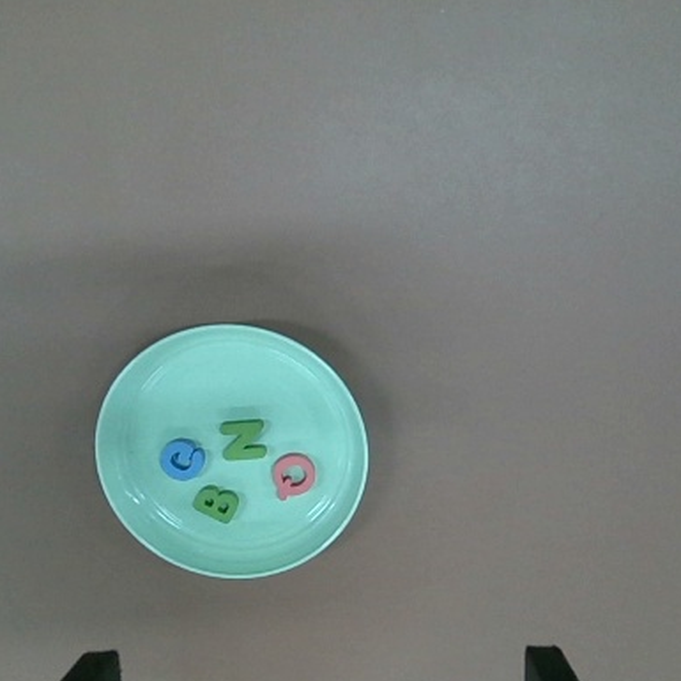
> What side-to-side motion aligns the claw with the mint green plate @ (225, 510) (meters)? Leave out the unit. Positive means left.
0.097
> How far forward along the gripper's pointing direction does the mint green plate @ (225, 510) sit relative to the gripper's fingertips (meters)? Leave out the unit.
0.364
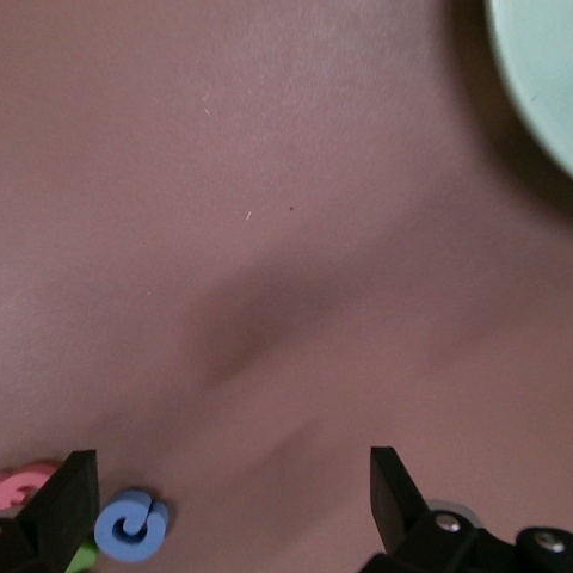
> What side-to-side motion aligns the claw with the mint green plate @ (567, 54) (meters)? Leave out the unit. Use signs: + is left.
-0.135
> How far forward along the gripper's pointing direction does the mint green plate @ (567, 54) sit relative to the gripper's fingertips (meters)? Leave out the unit.
0.039
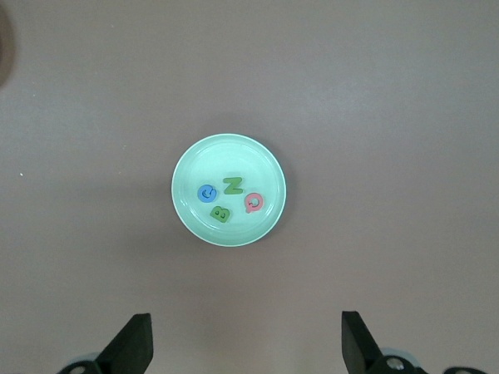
> What side-to-side motion aligns the claw with the mint green plate @ (228, 180) (meters)? Leave out the unit. Use signs: + is left.
0.056
> How far forward along the gripper's pointing direction does the mint green plate @ (228, 180) sit relative to the gripper's fingertips (meters)? Leave out the unit.
0.417
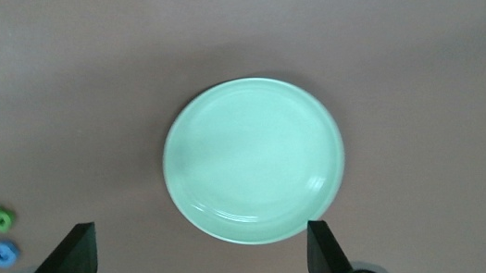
> What side-to-side motion aligns the claw with the mint green plate @ (255, 152) (meters)? Leave out the unit. Use signs: + is left.
-0.048
> How far forward along the gripper's pointing direction does the mint green plate @ (255, 152) sit relative to the gripper's fingertips (meters)? Leave out the unit.
0.252
